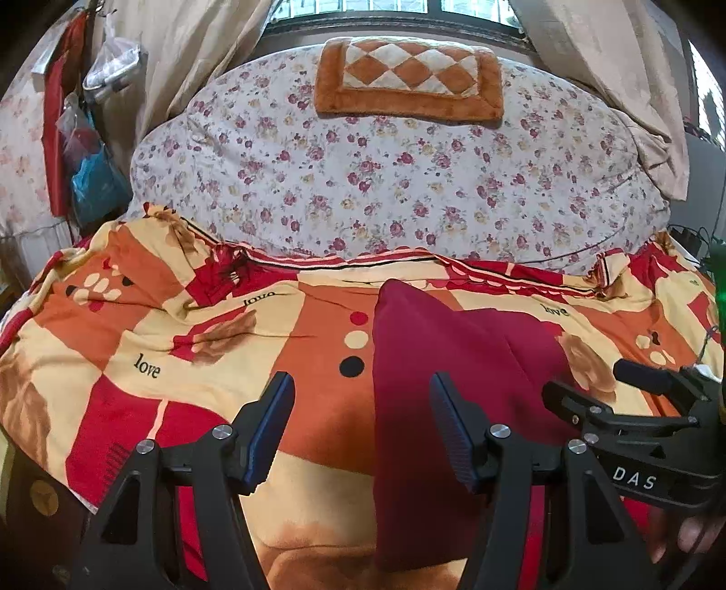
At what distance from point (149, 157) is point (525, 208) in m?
0.954

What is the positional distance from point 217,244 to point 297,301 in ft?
0.781

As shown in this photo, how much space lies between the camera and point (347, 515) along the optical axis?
0.577 feet

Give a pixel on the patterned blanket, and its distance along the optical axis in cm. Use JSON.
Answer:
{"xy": [190, 345], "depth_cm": 33.9}

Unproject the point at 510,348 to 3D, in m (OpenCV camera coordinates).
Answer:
(0.139, 0.041, 0.236)

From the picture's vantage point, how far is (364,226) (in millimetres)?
511

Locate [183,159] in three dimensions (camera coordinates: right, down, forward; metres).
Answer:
(-0.448, -0.361, 0.522)

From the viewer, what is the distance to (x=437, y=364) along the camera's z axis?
21.7 centimetres

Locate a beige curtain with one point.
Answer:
(190, 59)

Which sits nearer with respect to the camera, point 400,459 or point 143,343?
point 400,459

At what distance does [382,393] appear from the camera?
8.13 inches

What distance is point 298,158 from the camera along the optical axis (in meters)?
0.518

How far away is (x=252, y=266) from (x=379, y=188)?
0.287 meters

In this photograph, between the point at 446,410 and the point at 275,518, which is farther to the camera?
the point at 275,518

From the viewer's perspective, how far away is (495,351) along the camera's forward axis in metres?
0.231

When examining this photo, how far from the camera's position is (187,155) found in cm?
52.1

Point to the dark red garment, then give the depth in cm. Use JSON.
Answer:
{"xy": [454, 363], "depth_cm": 21.8}

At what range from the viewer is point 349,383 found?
0.282 meters

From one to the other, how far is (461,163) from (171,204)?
67.5cm

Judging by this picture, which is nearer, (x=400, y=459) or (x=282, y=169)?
(x=400, y=459)
